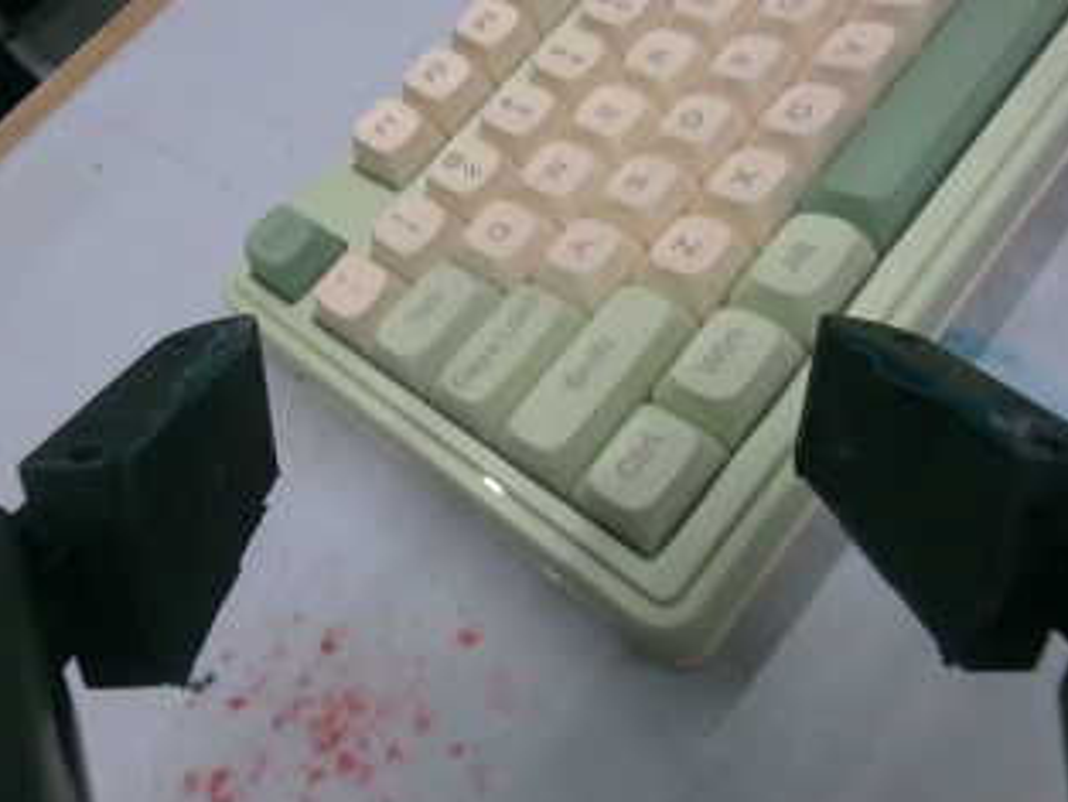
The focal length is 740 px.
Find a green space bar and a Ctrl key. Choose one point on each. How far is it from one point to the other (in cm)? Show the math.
Green space bar: pixel (888, 172), depth ≈ 13.4 cm
Ctrl key: pixel (656, 469), depth ≈ 12.1 cm
Offset across the image ≈ 6.9 cm
Depth offset = 13.4 − 12.1 = 1.3 cm
Total distance = √(offset across the image² + depth offset²) = √(6.9² + 1.3²) = 7.0 cm
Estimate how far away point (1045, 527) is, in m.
0.070
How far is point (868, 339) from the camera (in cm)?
9.0
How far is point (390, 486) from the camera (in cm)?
17.4
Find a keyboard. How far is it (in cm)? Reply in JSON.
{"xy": [646, 179], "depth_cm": 15.1}
